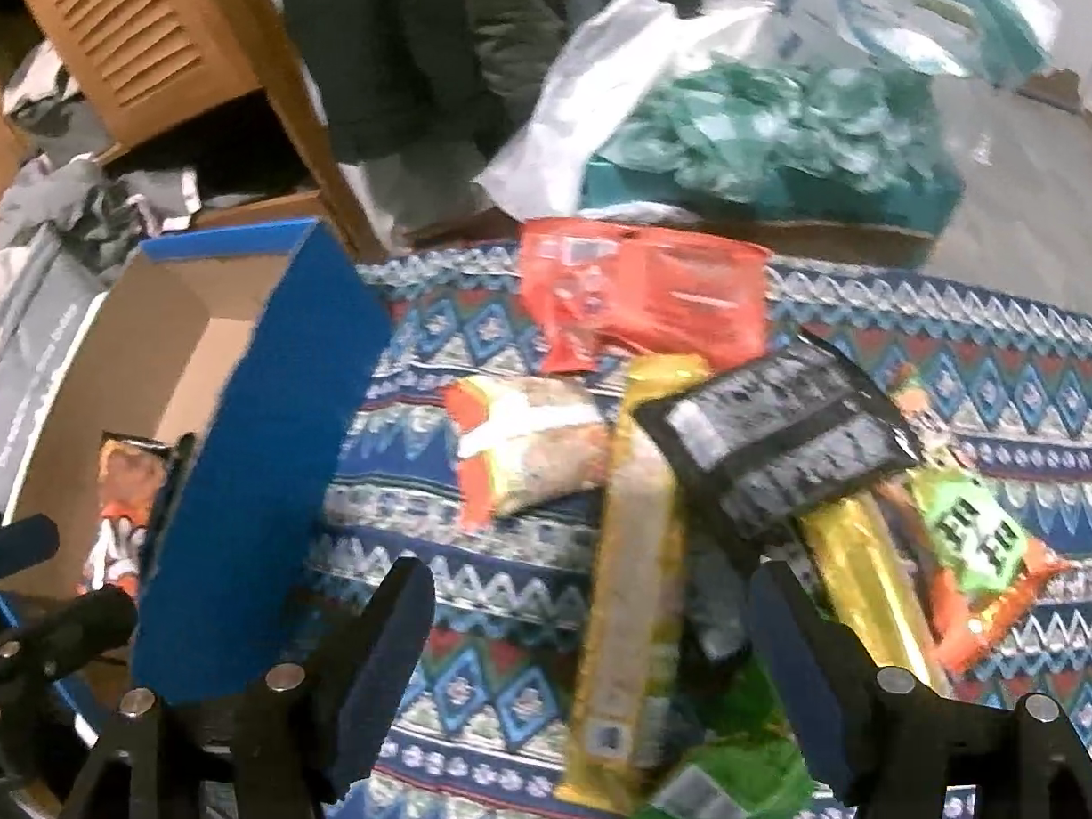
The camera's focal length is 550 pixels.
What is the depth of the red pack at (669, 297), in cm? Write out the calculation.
True span ≈ 14.4 cm
Opposite edges: (519, 294), (766, 300)
Apparent span = √((766 − 519)² + (300 − 294)²) = 247 px
Depth = focal length × true span / apparent span = 550 × 14.4 / 247 = 32.1 cm
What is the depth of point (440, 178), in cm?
71.8
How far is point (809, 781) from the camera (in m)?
0.176
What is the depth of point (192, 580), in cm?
20.3
